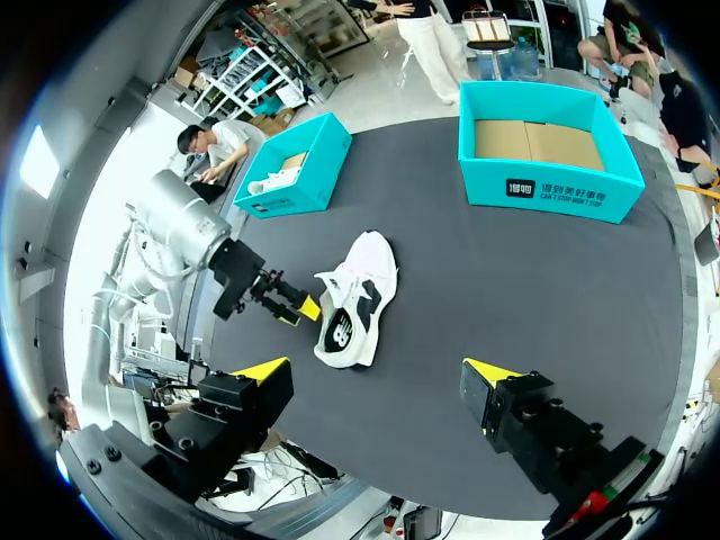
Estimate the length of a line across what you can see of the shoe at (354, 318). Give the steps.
Physical size ≈ 26.2 cm
Edges: (354, 364), (356, 239)
Size in pixels = √((356 - 354)² + (364 - 239)²) = 125 px
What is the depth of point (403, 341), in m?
0.450
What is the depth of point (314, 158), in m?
0.580
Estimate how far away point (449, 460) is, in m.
0.335
